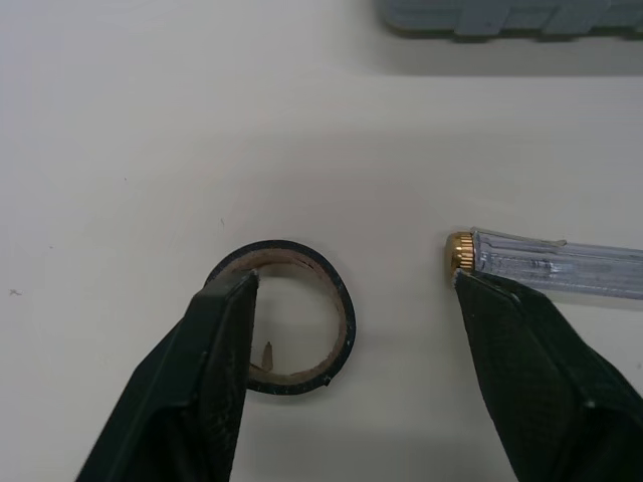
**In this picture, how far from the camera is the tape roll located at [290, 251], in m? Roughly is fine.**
Approximately 0.11 m.

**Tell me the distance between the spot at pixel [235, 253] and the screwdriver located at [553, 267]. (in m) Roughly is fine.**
Approximately 0.09 m.

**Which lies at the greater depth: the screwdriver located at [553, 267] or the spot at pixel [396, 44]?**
The spot at pixel [396, 44].

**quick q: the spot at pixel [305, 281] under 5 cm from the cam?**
Nope.

